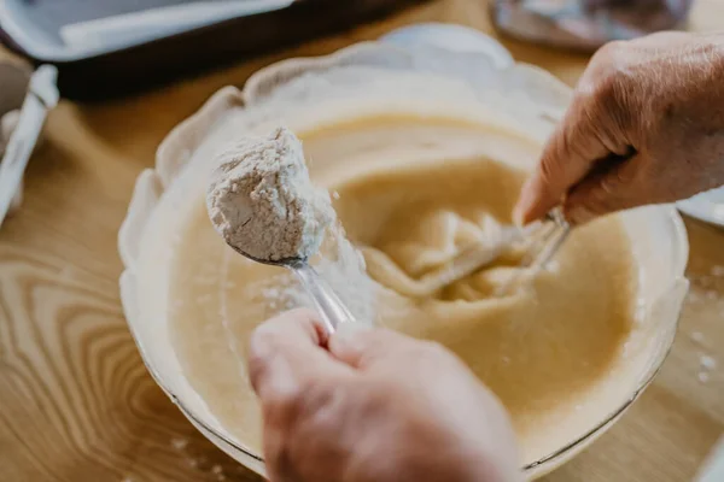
How far is point <402, 392> from where the picture was taken? Measure in mm.
357mm.
How far is the white ceramic bowl from where the picture was taken? Measure in mm.
633mm.
How far is the scoop of flour from where the picture was taken? Measure in mm.
425mm.
How far is the metal spoon from where the picture was taken? Measure in mm.
429mm.
